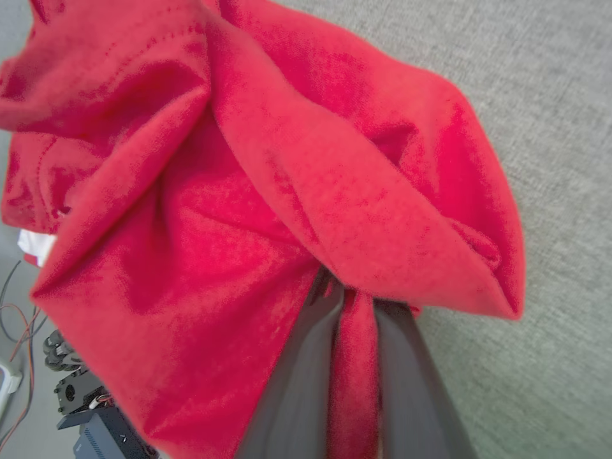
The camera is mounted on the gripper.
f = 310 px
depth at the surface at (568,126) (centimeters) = 8.2
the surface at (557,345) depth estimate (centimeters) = 8.1
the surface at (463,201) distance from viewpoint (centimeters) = 8.9
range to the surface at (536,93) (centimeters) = 8.7
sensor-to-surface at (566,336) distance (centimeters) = 8.0
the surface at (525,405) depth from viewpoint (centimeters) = 8.4
